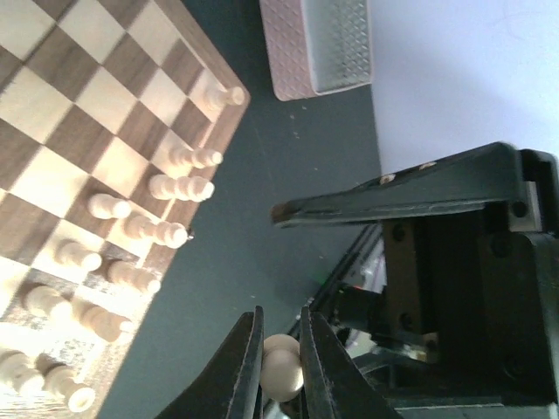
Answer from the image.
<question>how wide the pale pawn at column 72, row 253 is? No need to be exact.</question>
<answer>12 mm</answer>
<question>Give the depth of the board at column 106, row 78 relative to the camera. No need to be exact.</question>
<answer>212 mm</answer>
